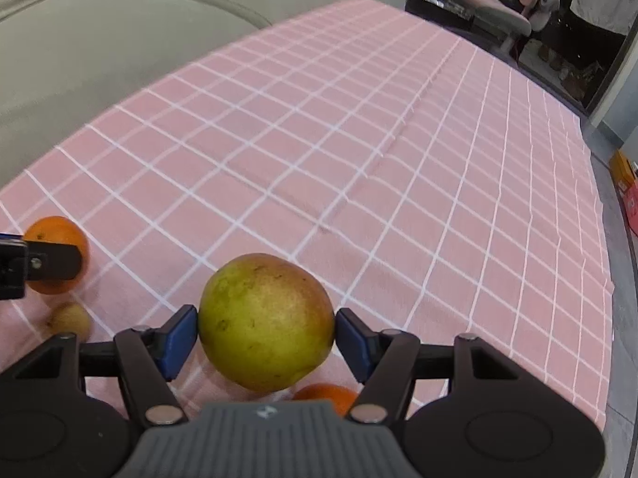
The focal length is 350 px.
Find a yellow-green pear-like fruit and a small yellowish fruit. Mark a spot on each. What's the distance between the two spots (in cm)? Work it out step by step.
Yellow-green pear-like fruit: pixel (266, 318), depth ≈ 11.7 cm
Small yellowish fruit: pixel (70, 321), depth ≈ 17.4 cm
Difference in the image plane ≈ 11.6 cm
Depth difference = 17.4 - 11.7 = 5.7 cm
Straight-line distance = sqrt(difference in the image plane^2 + depth difference^2) = sqrt(11.6^2 + 5.7^2) = 12.9 cm
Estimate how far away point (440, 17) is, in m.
1.843
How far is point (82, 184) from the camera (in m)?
0.258
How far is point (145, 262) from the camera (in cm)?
22.6
